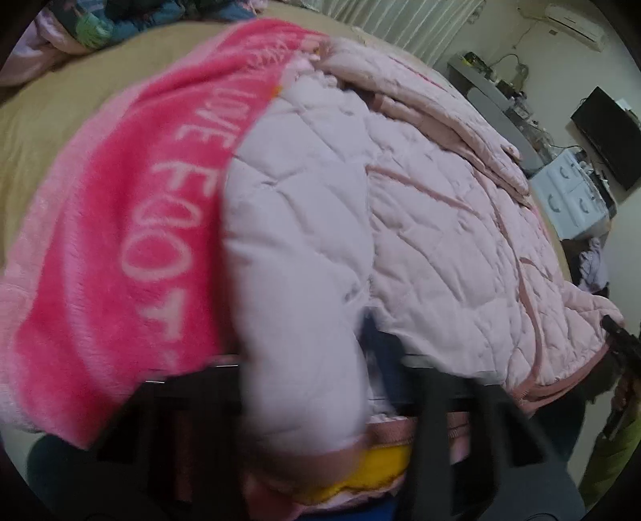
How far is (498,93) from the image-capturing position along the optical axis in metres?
1.459

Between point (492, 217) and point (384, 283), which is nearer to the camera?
point (384, 283)

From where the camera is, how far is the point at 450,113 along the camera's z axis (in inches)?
11.03

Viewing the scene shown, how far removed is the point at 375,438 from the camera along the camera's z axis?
10.3cm

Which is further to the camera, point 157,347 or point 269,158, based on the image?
point 269,158

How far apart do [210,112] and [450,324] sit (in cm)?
26.3

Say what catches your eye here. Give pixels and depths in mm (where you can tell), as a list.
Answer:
- dark screen (613, 136)
- grey shelf (492, 95): 1497 mm

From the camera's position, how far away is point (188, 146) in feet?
0.516

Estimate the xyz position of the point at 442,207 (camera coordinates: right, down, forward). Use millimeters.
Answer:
(102, -40, 187)

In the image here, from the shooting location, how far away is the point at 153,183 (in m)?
0.131

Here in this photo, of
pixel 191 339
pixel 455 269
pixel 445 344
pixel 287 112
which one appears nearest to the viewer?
pixel 191 339

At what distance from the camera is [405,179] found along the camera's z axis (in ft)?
0.619

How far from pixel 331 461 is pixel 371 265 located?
0.099 m

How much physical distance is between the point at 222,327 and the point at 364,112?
26.9 cm

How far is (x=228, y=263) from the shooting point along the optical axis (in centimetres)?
9.8

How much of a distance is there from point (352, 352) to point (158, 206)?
0.444ft

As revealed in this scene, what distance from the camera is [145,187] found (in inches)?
5.02

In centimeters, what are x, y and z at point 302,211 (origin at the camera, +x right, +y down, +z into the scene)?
(-0.9, -2.2, 12.1)
